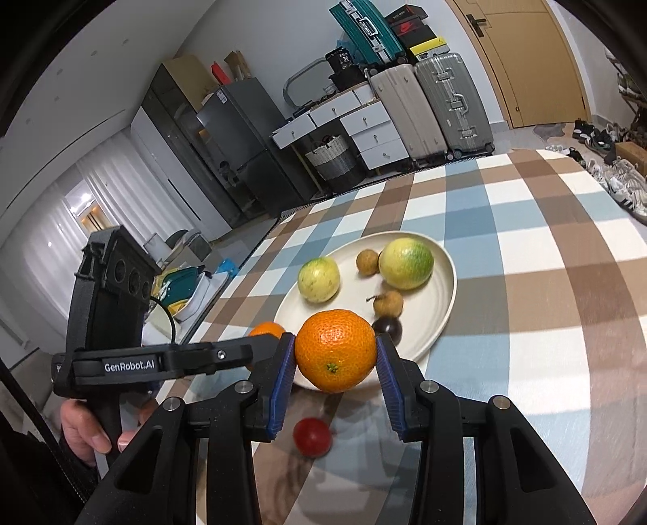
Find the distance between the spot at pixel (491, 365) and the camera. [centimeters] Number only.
14.7

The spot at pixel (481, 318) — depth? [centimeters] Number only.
17.9

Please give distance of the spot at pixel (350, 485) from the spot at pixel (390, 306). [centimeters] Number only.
15.0

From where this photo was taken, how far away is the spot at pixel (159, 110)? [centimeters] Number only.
185.7

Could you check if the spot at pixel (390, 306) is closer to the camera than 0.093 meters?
no

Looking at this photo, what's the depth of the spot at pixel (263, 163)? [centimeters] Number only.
203.1

